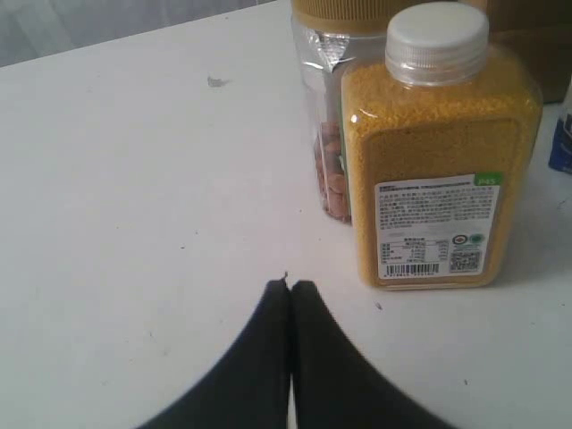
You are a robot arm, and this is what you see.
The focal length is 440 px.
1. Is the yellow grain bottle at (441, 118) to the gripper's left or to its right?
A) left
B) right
B)
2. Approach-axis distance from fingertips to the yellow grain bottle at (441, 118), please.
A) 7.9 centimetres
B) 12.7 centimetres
A)
